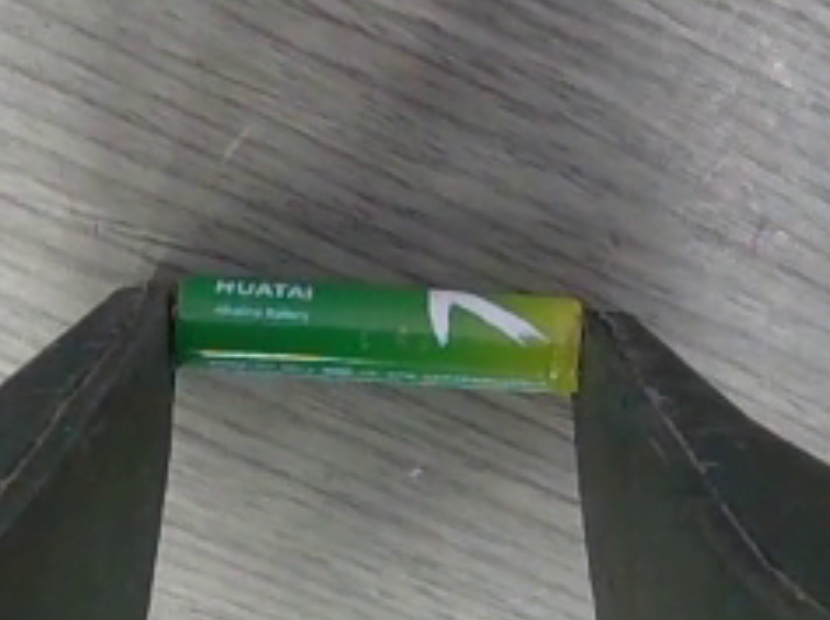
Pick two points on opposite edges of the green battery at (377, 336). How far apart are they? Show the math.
Actual span ~ 1.0 cm
Opposite edges: (375, 381), (381, 283)
Apparent span = sqrt((381 - 375)**2 + (381 - 283)**2) = 98 px
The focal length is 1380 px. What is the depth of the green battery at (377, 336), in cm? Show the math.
Depth = focal length * actual span / apparent span = 1380 * 1.0 / 98 = 14.1 cm
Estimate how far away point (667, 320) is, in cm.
15.1
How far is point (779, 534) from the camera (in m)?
0.084
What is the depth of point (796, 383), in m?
0.154
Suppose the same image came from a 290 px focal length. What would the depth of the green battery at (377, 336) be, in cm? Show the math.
Depth = focal length * actual span / apparent span = 290 * 1.0 / 98 = 3.0 cm
